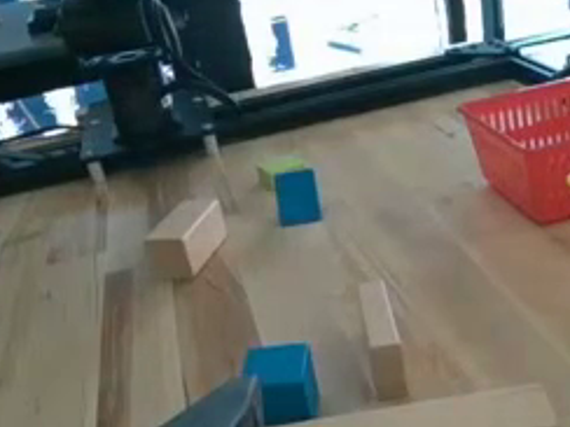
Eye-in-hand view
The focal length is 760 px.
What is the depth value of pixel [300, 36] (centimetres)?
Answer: 355.9 cm
